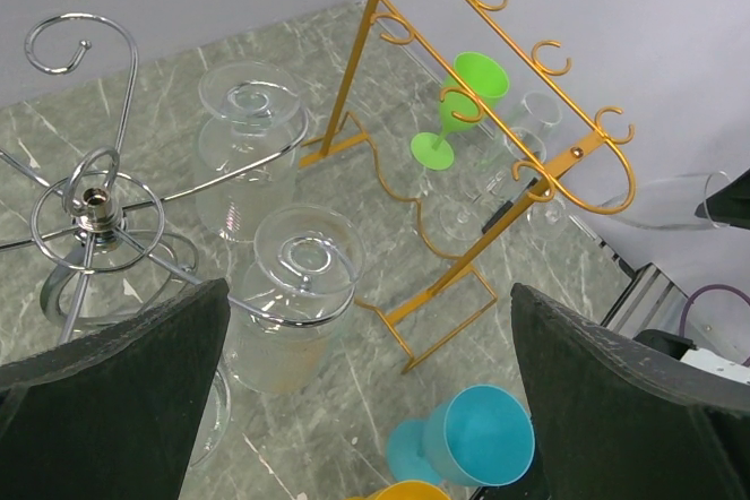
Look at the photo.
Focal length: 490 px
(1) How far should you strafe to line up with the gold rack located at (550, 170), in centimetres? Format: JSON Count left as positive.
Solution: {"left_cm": -11.9}
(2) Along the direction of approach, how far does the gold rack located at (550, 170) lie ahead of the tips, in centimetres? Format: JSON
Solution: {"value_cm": 17.4}
